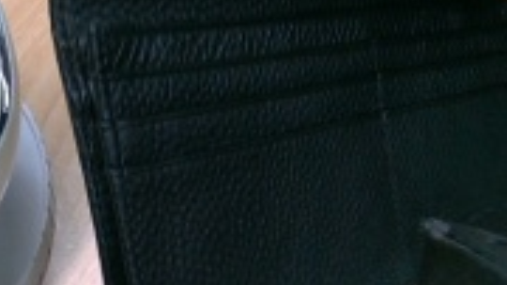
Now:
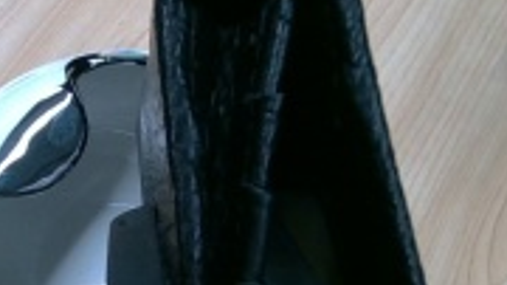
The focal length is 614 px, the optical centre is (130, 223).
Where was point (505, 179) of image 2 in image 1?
hidden
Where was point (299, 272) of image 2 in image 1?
on the gripper
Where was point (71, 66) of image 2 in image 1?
out of view
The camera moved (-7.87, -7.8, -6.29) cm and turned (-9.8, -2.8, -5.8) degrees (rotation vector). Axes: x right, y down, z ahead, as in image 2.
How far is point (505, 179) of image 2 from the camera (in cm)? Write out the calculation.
Same point in image 1: hidden, so can't triangulate
Estimated depth ≈ 31.3 cm
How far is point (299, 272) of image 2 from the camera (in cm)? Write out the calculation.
Same point in image 1: it moves with the camera, so can't triangulate
Estimated depth ≈ 8.6 cm
